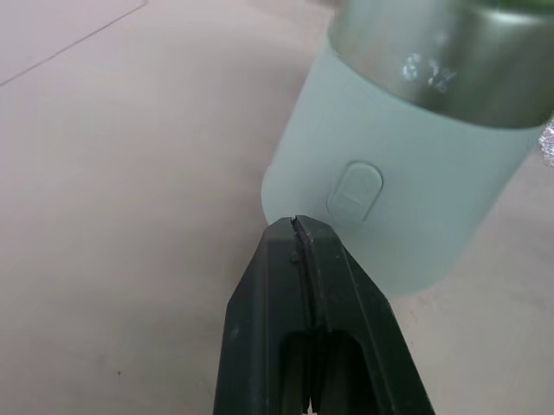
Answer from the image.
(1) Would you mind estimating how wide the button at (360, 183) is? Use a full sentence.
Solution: The estimated width of the button at (360, 183) is 1.0 centimetres.
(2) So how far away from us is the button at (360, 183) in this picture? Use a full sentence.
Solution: The distance from the camera to the button at (360, 183) is 8.8 centimetres.
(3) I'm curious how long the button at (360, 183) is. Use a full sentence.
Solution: The longest side of the button at (360, 183) is approximately 1.7 centimetres.
